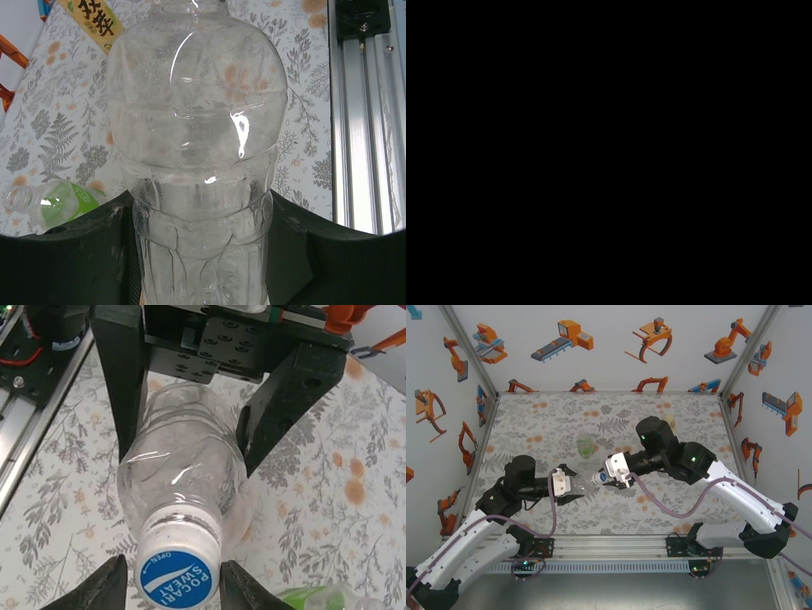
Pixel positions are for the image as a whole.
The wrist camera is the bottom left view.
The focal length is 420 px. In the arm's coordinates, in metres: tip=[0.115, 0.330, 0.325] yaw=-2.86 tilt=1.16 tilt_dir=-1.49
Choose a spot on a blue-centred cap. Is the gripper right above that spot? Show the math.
Blue-centred cap: at (179, 571)
Where the gripper would land: (171, 569)
Error right in the image ≈ -0.002 m
Error up in the image ≈ -0.002 m
Image right, in the arm's axes = (cos(yaw), sin(yaw)) = (cos(-2.86), sin(-2.86)) = (-0.961, -0.278)
Image up, in the arm's axes = (-sin(yaw), cos(yaw)) = (0.278, -0.961)
Move = error right · image right + error up · image up = -0.002 · (-0.961, -0.278) + (-0.002) · (0.278, -0.961) = (0.001, 0.002) m
Target = tip + move = (0.115, 0.330) + (0.001, 0.002) = (0.116, 0.332) m
Distance to move = √(0.001² + 0.002²) = 0.002 m
Lined up (within 0.02 m)? 0.002 < 0.02, so yes
